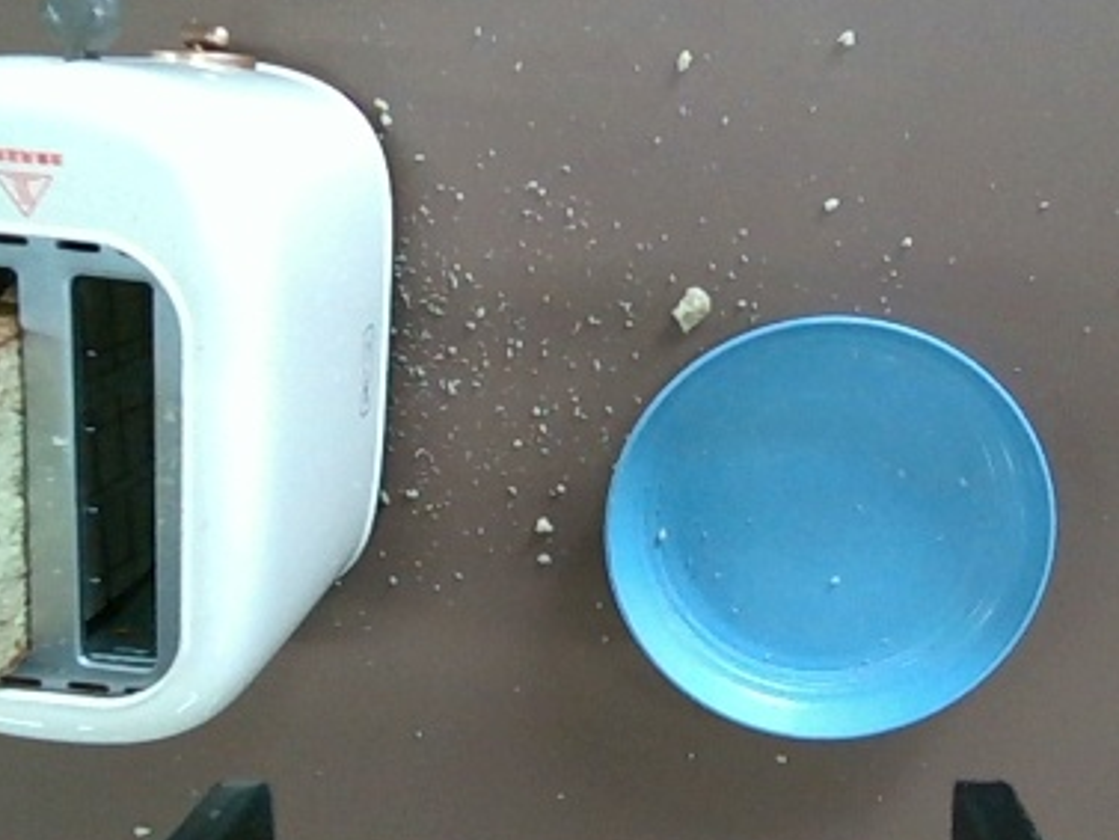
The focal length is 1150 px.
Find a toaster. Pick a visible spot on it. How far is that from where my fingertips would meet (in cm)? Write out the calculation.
Where the fingertips would meet: at (617, 807), depth ≈ 16.4 cm
Toaster: at (176, 209), depth ≈ 33.5 cm
Forward = object depth − fingertip depth = 33.5 − 16.4 = 17.1 cm
Right of the fingertips ≈ -14.0 cm
Down from the fingertips ≈ -11.0 cm
Distance = √(forward² + right² + down²) = √(17.1² + (-14.0)² + (-11.0)²) = 24.7 cm
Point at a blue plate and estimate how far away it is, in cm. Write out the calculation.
Position in the image: (835, 494)
Opposite edges: (606, 528), (1055, 528)
Span in pixels = 1055 − 606 = 449 px
Real span ≈ 19.6 cm
Distance = focal length × real span / span in pixels = 1150 × 19.6 / 449 = 50.2 cm
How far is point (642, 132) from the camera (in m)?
0.487
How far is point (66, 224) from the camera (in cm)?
33.6
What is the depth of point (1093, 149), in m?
0.488
